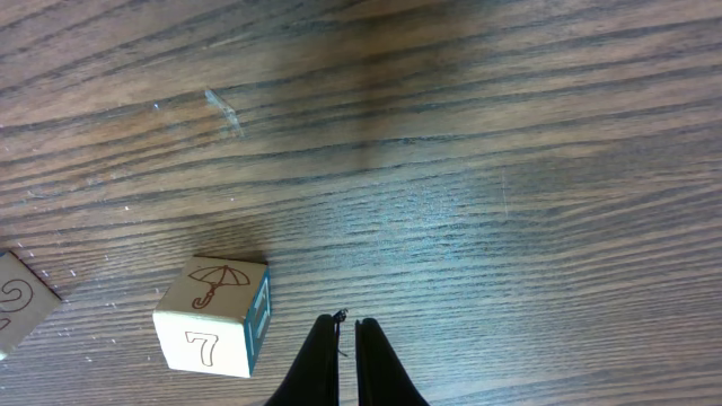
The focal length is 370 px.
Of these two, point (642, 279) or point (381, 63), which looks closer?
point (381, 63)

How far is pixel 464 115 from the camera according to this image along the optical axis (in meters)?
0.107

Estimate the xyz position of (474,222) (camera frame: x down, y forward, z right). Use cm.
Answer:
(0.7, 12.6, 4.0)

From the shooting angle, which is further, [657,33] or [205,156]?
[205,156]

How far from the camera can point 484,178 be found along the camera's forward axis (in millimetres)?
117

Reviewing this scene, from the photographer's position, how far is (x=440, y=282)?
0.141 m

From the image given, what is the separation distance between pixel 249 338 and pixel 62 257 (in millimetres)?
90

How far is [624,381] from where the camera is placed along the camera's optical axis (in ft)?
0.536

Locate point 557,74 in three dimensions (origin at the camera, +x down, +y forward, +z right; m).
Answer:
(-0.035, 0.099, 0.055)

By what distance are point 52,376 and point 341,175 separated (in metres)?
0.201

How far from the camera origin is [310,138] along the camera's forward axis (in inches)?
4.50

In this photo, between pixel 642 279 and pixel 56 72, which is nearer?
pixel 56 72

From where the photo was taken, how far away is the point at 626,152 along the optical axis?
0.109m

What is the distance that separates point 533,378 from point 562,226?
0.085m

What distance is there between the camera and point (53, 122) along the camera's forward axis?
11.8cm

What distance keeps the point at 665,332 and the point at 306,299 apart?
145 millimetres

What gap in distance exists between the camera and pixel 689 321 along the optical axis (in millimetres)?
142

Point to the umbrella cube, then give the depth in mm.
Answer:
[212, 314], 118 mm
